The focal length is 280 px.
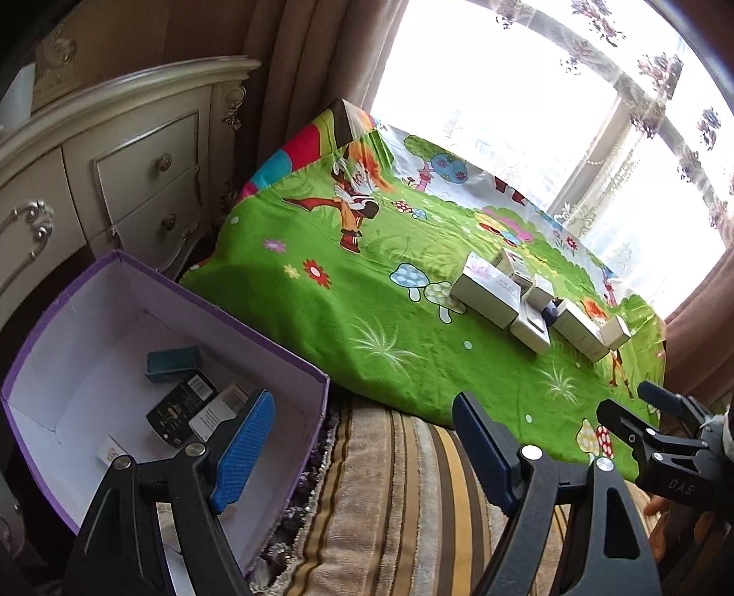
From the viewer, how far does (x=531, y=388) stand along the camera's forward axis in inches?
11.25

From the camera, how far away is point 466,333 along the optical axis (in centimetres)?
30.6

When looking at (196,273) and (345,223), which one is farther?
(345,223)

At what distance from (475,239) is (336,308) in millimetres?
326

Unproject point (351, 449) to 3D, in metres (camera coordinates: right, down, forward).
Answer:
(-0.008, 0.097, 0.190)

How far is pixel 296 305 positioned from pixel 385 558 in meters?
0.204

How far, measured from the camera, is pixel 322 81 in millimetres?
376

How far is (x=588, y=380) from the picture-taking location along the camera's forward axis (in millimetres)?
332

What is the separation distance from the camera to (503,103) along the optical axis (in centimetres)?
48.4

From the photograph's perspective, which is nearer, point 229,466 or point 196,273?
point 229,466

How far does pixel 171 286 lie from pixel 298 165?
22.7cm

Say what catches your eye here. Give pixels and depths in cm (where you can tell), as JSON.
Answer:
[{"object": "cartons", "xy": [526, 308], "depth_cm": 34.3}, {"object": "purple storage box", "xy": [193, 330], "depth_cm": 27.9}, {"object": "teal box", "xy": [173, 362], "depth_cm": 26.5}, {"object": "cream carved dresser", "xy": [106, 184]}, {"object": "black box", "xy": [180, 406], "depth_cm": 23.3}]

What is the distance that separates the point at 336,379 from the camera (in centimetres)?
23.3

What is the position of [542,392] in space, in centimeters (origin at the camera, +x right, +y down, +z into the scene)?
(22.2, 9.3, 28.8)

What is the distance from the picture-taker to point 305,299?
0.248 metres

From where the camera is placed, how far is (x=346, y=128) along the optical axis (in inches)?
15.22

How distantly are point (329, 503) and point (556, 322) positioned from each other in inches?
16.00

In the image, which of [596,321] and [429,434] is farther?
[596,321]
